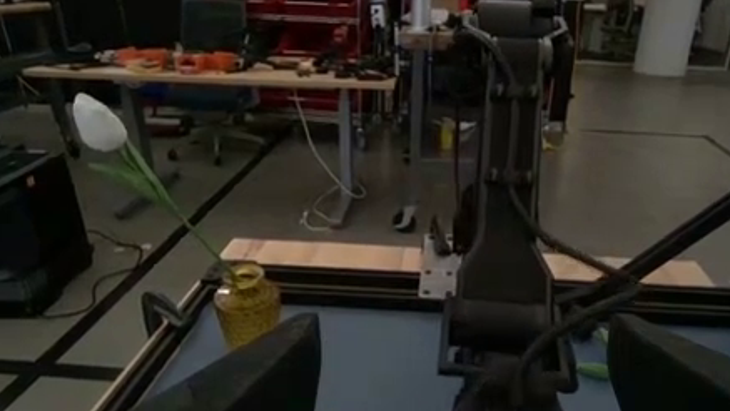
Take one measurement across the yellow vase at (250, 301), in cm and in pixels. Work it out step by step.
Physical span ≈ 6.7 cm
Edge pixels: (217, 312), (278, 292)
Apparent span = √((278 − 217)² + (312 − 292)²) = 64 px
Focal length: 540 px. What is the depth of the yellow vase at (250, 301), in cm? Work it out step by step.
Depth = focal length × physical span / apparent span = 540 × 6.7 / 64 = 56.5 cm
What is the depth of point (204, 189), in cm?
327.2
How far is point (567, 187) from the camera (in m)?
3.349
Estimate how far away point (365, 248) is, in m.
0.858
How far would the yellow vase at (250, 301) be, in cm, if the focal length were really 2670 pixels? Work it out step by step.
Depth = focal length × physical span / apparent span = 2670 × 6.7 / 64 = 279.5 cm
